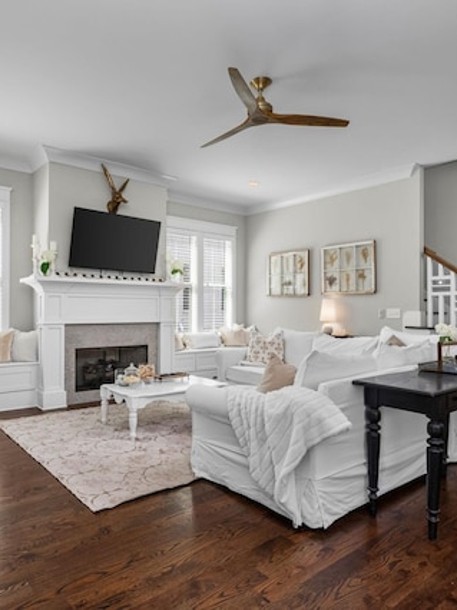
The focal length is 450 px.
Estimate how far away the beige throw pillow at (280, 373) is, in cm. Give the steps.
Opposite edges: (275, 353), (263, 392)
Real size ≈ 26.2 cm
Apparent size = √((275 − 263)² + (392 − 353)²) = 41 px
Depth = focal length × real size / apparent size = 450 × 26.2 / 41 = 287.6 cm
